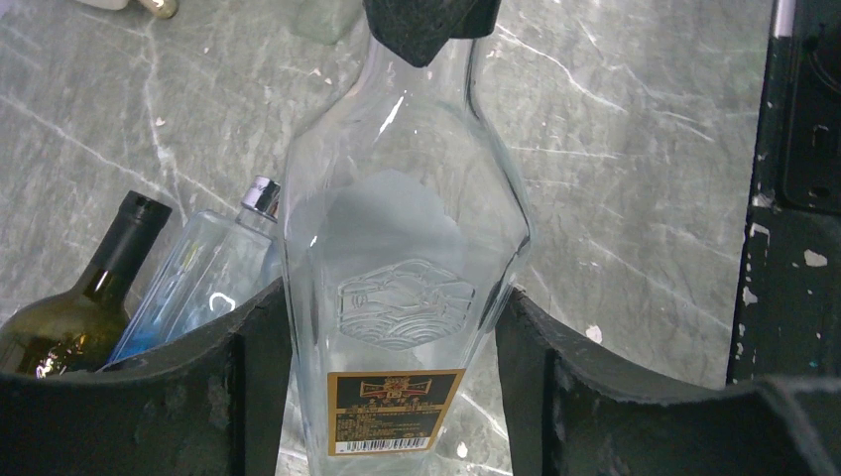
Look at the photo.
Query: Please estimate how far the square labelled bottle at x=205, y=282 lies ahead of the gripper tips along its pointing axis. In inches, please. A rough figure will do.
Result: 2 inches
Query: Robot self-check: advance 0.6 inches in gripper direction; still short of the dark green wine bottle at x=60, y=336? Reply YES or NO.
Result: YES
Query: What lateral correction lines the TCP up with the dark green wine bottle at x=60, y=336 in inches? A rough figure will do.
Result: 9 inches to the left
